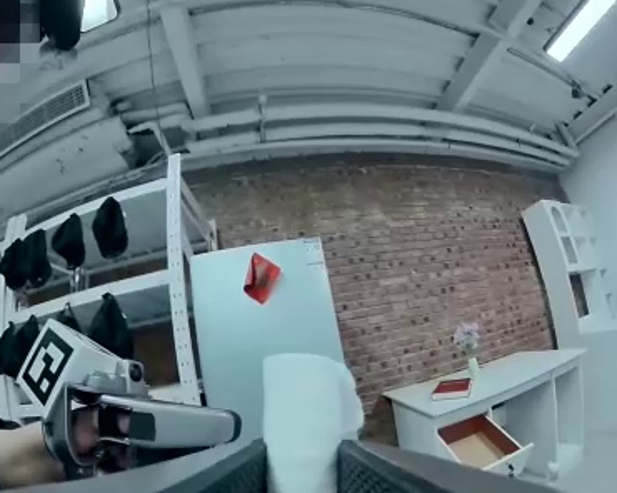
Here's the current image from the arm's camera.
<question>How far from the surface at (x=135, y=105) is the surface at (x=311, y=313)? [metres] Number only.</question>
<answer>2.05</answer>
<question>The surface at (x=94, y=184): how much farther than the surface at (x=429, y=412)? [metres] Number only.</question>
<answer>0.80</answer>
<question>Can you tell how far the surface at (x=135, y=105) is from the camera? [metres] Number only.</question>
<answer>1.67</answer>
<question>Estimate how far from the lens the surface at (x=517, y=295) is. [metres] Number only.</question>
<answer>1.89</answer>
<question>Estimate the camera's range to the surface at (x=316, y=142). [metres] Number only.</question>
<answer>1.95</answer>
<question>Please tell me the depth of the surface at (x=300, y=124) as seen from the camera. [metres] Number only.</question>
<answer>2.01</answer>
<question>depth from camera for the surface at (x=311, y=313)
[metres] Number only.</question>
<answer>0.96</answer>
